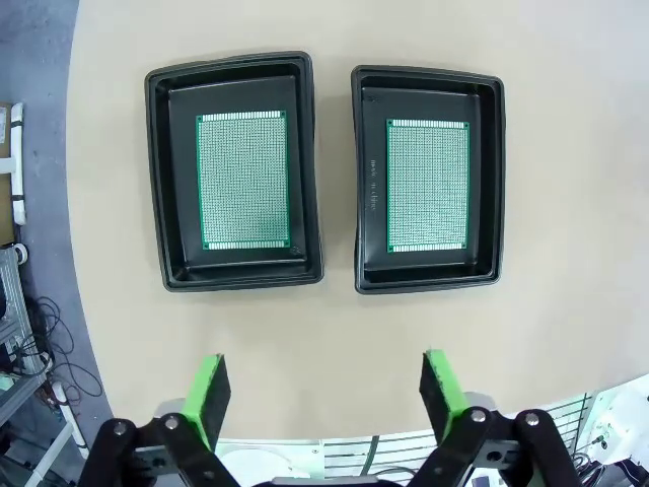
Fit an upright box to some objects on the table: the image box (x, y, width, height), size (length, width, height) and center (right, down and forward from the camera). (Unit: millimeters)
- black plastic tray: [145, 52, 177, 239], [192, 139, 31], [-76, -59, 296] mm
- black plastic tray: [351, 66, 154, 228], [190, 137, 32], [92, -55, 307] mm

